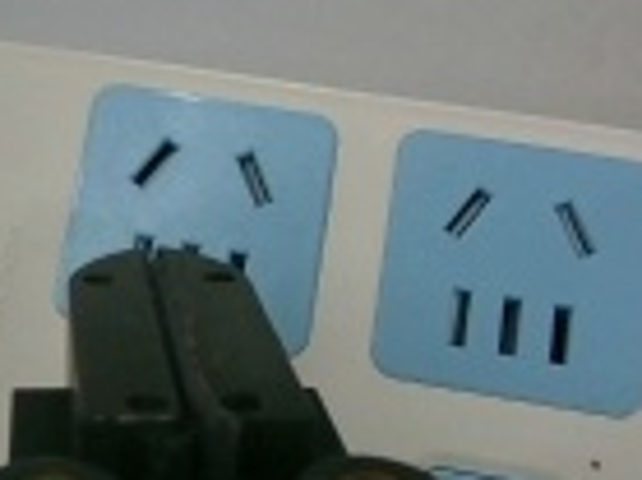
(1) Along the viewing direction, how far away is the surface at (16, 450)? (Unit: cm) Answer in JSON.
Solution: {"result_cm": 8.5}
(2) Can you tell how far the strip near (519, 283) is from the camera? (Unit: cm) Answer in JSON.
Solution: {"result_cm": 14.2}
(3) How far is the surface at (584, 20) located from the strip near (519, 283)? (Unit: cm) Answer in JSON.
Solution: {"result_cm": 6.6}
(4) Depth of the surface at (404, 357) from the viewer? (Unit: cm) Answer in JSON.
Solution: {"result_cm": 13.7}
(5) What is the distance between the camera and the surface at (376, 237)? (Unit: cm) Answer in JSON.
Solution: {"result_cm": 14.1}
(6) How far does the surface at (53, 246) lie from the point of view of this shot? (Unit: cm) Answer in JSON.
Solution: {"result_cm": 13.4}
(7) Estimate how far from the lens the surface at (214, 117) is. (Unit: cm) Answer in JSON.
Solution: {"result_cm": 14.2}
